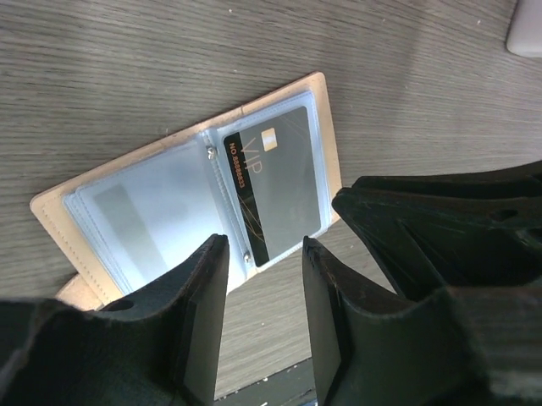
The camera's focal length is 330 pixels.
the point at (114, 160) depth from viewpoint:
14.5 centimeters.
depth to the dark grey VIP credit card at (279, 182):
19.4 centimeters.
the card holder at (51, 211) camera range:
13.6 centimeters.
